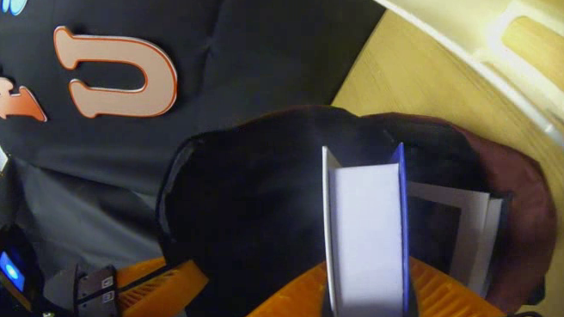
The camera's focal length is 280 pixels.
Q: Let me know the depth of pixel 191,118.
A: 57.2 cm or so.
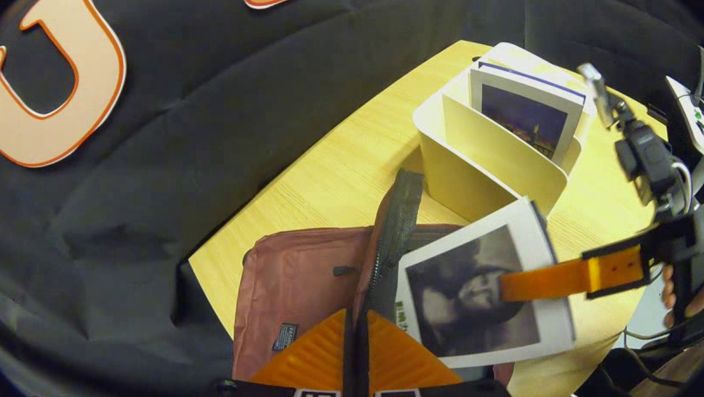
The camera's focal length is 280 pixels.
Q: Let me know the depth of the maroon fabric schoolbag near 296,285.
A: 38.3 cm or so.
